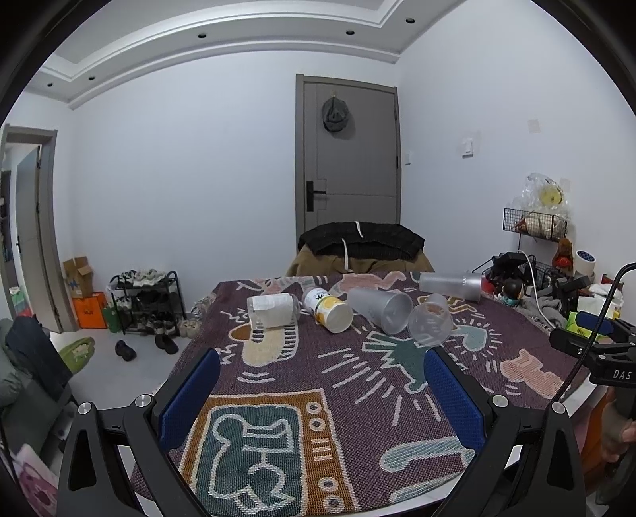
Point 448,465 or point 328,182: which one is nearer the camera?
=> Point 448,465
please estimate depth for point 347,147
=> Roughly 1.77 meters
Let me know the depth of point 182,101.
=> Roughly 1.38 meters
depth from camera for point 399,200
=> Roughly 1.98 meters
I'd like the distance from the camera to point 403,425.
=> Roughly 0.26 meters
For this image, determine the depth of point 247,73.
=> Roughly 1.42 meters
